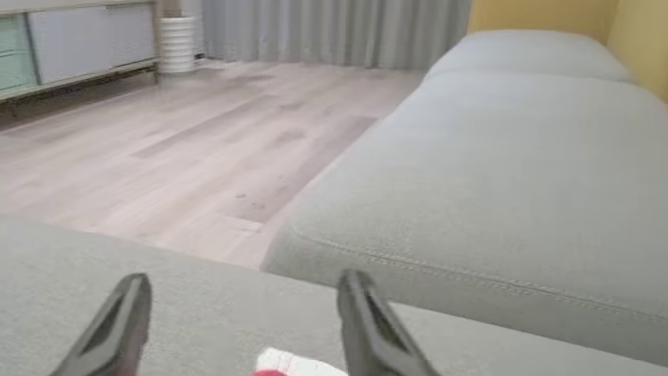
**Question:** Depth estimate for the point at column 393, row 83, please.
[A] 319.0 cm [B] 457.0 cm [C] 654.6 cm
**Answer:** [A] 319.0 cm

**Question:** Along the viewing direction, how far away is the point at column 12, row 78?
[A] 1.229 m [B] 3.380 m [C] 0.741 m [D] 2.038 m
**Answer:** [D] 2.038 m

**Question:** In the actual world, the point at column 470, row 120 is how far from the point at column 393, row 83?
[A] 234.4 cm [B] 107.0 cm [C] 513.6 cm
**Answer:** [A] 234.4 cm

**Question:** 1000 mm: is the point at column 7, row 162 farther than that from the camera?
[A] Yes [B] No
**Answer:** [A] Yes

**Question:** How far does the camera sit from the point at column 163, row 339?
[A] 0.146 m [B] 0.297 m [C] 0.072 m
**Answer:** [B] 0.297 m

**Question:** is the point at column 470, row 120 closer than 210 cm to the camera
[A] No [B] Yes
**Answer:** [B] Yes

